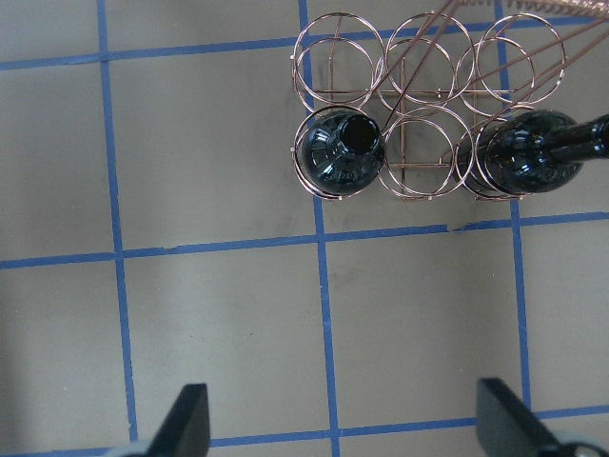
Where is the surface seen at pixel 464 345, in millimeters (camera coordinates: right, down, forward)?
(189, 146, 537)

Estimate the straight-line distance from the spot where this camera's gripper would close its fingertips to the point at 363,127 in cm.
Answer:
17.0

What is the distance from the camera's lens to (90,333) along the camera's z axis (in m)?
0.53

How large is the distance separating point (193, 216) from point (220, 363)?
0.594 feet

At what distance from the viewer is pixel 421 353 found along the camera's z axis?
1.761 ft

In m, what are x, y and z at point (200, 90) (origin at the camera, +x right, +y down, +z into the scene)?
(-0.132, -0.162, 0.529)

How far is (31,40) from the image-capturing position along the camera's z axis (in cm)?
52.6

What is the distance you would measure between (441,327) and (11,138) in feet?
1.86

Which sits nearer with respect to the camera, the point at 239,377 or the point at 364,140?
the point at 364,140

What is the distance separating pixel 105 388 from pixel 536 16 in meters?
0.69

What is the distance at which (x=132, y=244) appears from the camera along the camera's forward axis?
1.744 feet

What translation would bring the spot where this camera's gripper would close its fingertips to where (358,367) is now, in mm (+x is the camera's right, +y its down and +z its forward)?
(48, 113, 377)

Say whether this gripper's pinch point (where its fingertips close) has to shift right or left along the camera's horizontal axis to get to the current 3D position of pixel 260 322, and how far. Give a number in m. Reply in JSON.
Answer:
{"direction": "left", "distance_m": 0.072}

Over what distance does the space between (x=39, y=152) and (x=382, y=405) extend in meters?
0.52

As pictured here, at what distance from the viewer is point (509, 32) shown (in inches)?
21.04

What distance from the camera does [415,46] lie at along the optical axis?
1.742ft

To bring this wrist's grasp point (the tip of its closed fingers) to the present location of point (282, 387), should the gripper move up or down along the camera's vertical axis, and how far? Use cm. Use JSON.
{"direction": "down", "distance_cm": 13.7}

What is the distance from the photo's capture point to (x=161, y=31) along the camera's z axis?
0.53 m

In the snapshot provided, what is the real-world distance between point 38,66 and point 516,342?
670 mm

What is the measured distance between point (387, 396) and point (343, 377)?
5.9cm

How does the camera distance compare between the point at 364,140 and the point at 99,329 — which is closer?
the point at 364,140

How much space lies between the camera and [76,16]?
0.53 metres

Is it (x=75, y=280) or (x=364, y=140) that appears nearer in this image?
(x=364, y=140)

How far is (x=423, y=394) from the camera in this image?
537 millimetres

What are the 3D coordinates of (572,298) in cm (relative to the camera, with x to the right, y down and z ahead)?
(32.1, 8.9, 53.7)
